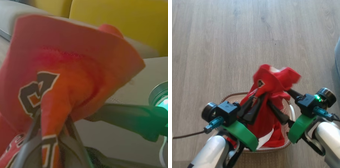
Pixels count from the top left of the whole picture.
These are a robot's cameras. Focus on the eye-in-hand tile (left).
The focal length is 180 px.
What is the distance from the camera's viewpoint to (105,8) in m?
1.690

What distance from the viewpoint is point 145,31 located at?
1.454 m

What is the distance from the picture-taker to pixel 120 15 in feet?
5.251

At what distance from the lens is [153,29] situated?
1.414 meters

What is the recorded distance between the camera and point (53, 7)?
6.915ft

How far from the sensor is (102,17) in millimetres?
1709

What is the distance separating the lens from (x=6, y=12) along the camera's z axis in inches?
72.07

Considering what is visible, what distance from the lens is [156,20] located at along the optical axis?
1.408m
